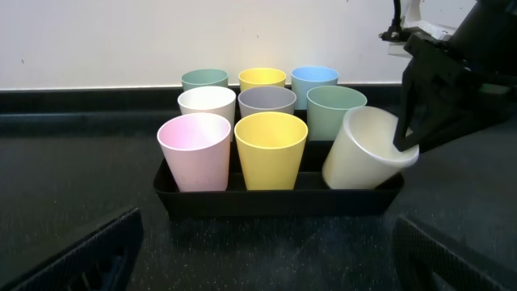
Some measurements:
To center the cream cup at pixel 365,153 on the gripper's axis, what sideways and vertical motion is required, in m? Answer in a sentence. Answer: To line the gripper up with the cream cup at pixel 365,153 in its own frame, it should move 0.095 metres to the right and 0.040 metres down.
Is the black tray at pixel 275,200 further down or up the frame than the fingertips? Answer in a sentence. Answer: The black tray at pixel 275,200 is further up in the frame.
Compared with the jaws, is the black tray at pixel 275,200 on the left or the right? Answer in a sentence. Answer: From the hand's current position, the black tray at pixel 275,200 is to the right.
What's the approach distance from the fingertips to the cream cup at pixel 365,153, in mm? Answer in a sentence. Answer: The forward offset of the cream cup at pixel 365,153 from the gripper's fingertips along the gripper's pointing direction is 151 millimetres.
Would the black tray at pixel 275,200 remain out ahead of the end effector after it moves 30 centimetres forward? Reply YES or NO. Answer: NO
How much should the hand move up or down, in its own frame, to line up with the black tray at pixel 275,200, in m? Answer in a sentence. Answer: The up/down offset of the black tray at pixel 275,200 from the tool axis, in the end effector's frame, is 0.099 metres down.
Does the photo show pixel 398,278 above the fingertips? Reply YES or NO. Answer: NO.
